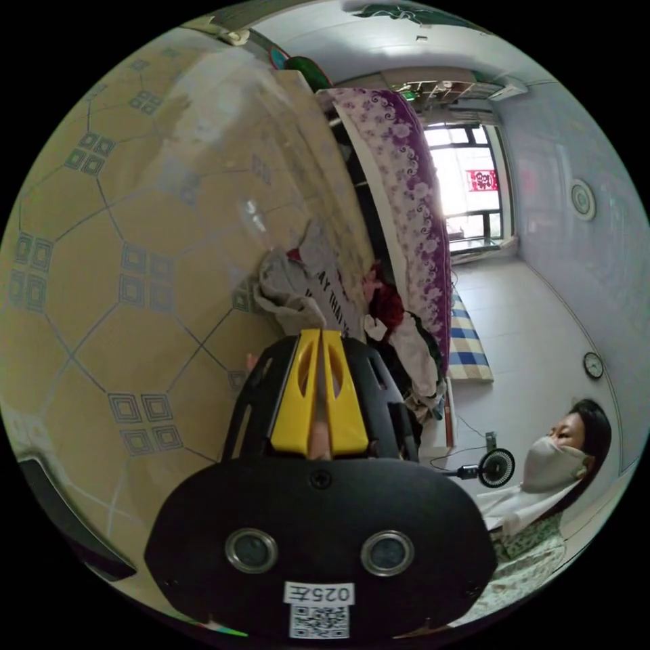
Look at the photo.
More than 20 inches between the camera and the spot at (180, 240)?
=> no
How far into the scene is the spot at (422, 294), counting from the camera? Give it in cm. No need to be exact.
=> 118 centimetres
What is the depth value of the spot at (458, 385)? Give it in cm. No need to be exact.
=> 166 centimetres
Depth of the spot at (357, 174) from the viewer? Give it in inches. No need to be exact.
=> 33 inches
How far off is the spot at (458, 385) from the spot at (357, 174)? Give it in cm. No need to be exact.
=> 204 centimetres
